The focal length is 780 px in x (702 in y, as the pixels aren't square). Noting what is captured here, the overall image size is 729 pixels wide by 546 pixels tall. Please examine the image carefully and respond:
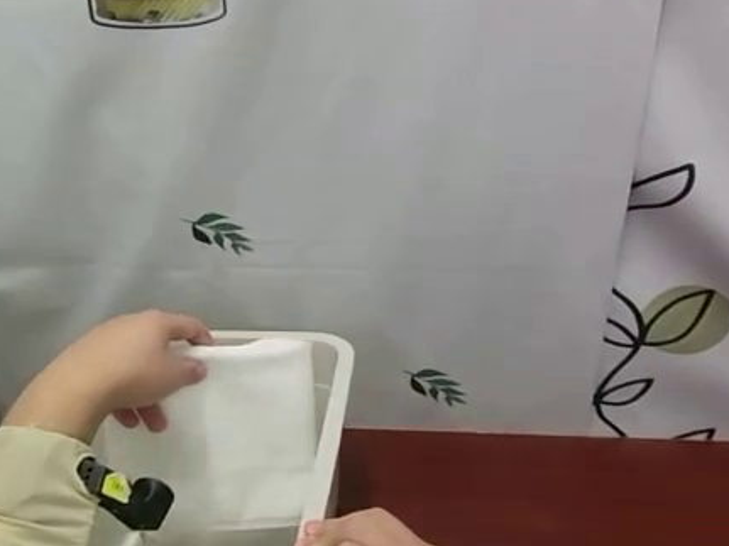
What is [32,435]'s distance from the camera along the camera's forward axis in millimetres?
411

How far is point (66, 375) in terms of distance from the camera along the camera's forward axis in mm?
464

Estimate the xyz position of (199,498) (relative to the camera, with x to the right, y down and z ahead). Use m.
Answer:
(-0.128, 0.192, 0.592)

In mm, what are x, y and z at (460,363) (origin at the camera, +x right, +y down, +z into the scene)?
(91, 97, 777)

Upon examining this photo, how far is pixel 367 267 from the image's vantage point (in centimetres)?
73.6

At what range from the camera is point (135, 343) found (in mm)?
501

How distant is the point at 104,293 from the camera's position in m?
0.749

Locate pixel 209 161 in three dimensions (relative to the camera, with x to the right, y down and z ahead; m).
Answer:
(-0.140, -0.111, 0.686)

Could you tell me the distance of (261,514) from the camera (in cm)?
62.4

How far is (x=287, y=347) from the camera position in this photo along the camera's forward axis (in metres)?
0.602

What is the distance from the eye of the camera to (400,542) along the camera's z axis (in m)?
0.438

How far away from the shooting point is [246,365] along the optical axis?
1.922 feet
